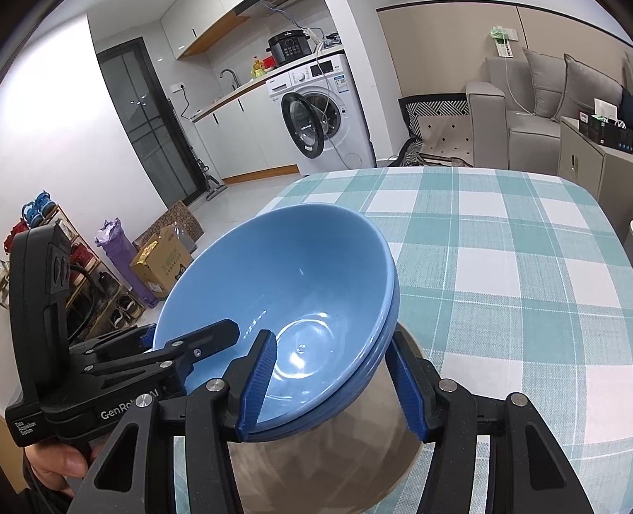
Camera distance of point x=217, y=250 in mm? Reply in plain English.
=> I'd estimate 211 millimetres.
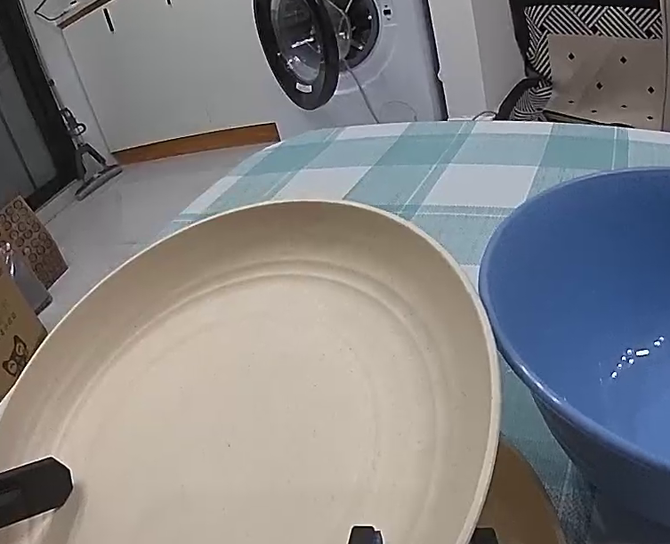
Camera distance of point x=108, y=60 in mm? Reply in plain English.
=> I'd estimate 2295 millimetres.
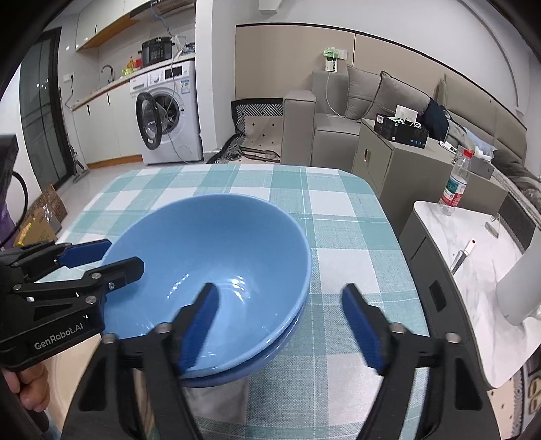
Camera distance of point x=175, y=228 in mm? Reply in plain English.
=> I'd estimate 190 millimetres.
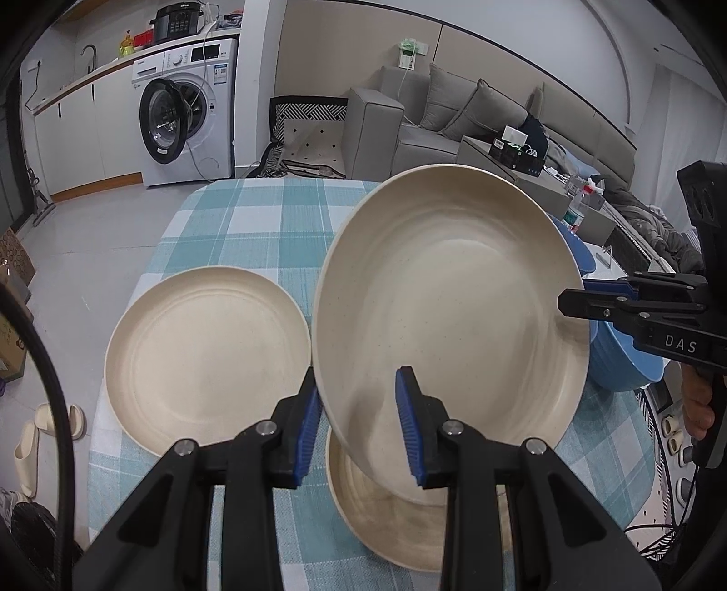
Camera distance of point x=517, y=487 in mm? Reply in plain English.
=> I'd estimate 58 millimetres.
